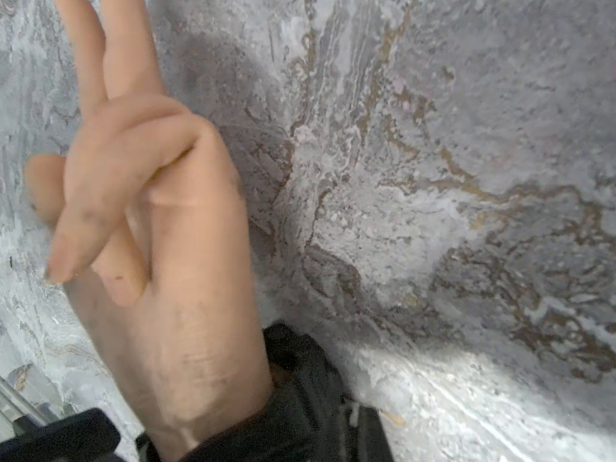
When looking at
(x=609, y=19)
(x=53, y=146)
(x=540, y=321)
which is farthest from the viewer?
(x=53, y=146)

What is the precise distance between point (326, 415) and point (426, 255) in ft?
0.210

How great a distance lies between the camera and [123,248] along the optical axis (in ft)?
0.392

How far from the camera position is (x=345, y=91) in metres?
0.120

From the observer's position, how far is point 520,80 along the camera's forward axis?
88 millimetres

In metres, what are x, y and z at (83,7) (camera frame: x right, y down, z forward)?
(-0.088, -0.084, 0.161)

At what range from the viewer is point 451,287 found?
0.110 meters

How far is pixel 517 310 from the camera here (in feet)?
0.323

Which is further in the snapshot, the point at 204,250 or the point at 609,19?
the point at 204,250

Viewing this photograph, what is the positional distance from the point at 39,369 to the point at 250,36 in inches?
14.68

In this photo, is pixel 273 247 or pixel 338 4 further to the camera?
pixel 273 247

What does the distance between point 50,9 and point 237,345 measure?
0.221 meters

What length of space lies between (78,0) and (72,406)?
0.302 meters

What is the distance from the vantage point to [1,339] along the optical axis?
44.8 centimetres

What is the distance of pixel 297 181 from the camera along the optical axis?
140 millimetres

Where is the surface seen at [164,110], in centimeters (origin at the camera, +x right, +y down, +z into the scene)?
(-4.3, -3.5, 12.2)

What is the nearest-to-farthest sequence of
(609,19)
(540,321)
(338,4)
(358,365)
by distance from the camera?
(609,19)
(540,321)
(338,4)
(358,365)

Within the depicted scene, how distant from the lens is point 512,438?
0.106 m

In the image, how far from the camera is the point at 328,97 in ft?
0.409

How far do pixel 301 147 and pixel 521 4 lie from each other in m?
0.079

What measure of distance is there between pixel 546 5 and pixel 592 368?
0.086m

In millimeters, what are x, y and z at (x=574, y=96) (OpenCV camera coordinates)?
(64, -30, 81)

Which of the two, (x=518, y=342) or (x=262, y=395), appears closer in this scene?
(x=518, y=342)
